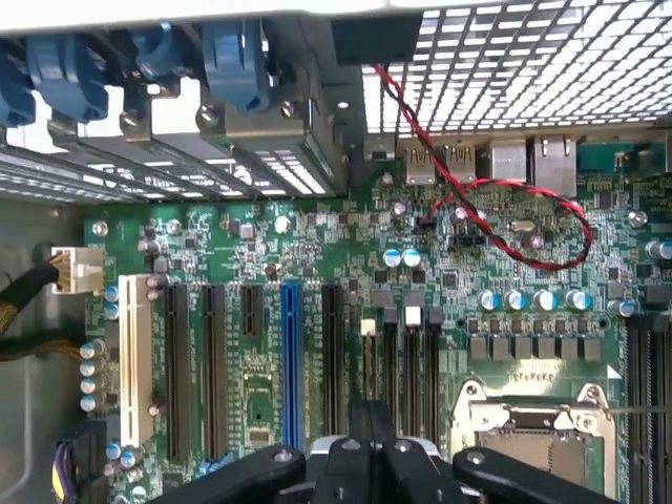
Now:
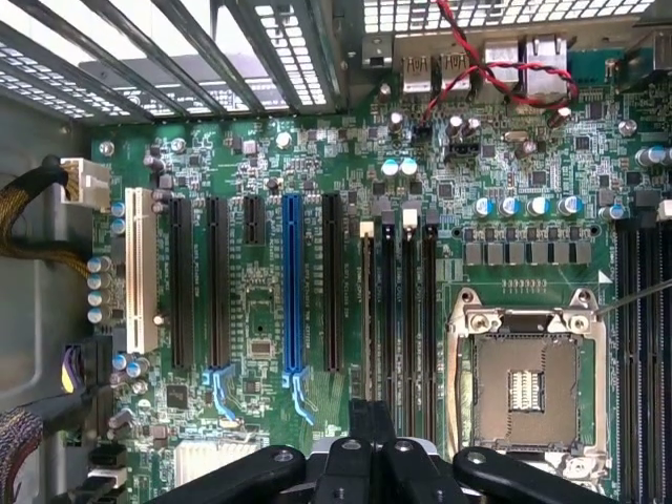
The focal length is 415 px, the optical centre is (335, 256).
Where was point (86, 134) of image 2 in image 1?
[79, 213]
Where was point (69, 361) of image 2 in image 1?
[60, 461]
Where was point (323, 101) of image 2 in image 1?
[323, 191]
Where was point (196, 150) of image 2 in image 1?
[192, 232]
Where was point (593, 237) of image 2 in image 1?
[602, 331]
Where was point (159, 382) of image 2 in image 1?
[154, 470]
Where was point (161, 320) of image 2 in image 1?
[156, 411]
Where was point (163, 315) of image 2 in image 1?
[158, 404]
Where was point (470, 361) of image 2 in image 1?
hidden
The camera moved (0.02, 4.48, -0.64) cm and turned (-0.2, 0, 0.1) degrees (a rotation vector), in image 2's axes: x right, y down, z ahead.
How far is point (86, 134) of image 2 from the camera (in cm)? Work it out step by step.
Match in image 1: (79, 213)
Lens distortion: small
With the camera's turn undone = (79, 213) rotated by (0.2, 0, -0.1) degrees = (79, 212)
Shift in y = 212 - 134 = 78 px
Pixels from centre = 212 - 256 = -44 px
Depth = (focal length * move down - pixels from centre * move ahead) / shift = (415 * 4.48 - (-44) * (-0.64)) / 78 = (1859.2 - 28.16) / 78 = 1831.04 / 78 = 23.5 cm
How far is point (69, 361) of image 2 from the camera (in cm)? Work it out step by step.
Match in image 1: (60, 461)
Lens distortion: small
With the camera's turn undone = (60, 461) rotated by (0.2, 0, -0.1) degrees = (61, 460)
Shift in y = 460 - 361 = 99 px
Pixels from centre = 460 - 256 = 204 px
Depth = (focal length * move down - pixels from centre * move ahead) / shift = (415 * 4.48 - 204 * (-0.64)) / 99 = (1859.2 - (-130.56)) / 99 = 1989.76 / 99 = 20.1 cm
